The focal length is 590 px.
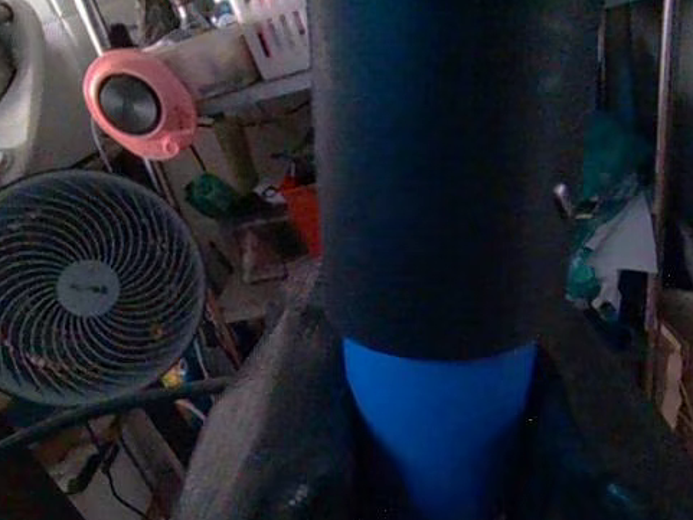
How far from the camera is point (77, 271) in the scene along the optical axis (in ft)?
2.364

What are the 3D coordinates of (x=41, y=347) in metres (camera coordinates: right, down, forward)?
(-0.362, 0.105, 0.706)

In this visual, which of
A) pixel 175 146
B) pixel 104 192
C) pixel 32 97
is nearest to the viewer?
pixel 104 192

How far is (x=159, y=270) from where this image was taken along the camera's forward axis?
73.6 cm

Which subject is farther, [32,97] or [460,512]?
[32,97]

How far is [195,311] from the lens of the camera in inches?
29.17

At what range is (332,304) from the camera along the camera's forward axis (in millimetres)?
61

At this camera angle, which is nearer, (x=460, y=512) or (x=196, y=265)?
(x=460, y=512)

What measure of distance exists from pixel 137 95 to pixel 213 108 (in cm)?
11.1

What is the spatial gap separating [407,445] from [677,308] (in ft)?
3.606

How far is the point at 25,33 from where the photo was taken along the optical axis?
1.191 meters

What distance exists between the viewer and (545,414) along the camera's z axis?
0.063 metres

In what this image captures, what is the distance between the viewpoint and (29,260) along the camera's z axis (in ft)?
2.307

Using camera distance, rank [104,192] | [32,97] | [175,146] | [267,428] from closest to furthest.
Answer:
[267,428] → [104,192] → [175,146] → [32,97]

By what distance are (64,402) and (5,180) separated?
2.041ft

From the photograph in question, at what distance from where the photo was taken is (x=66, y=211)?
0.709 metres

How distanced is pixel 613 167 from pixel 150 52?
2.463 feet

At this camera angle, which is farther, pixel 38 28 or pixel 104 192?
pixel 38 28

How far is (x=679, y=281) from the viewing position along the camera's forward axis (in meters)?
1.016

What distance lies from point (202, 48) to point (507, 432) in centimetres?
88.4

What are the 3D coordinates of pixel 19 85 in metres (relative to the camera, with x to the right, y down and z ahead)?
(-0.647, -0.346, 1.176)

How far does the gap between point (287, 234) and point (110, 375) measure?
0.512 m

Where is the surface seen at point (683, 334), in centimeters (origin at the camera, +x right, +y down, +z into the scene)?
(60.7, 13.5, 100.8)
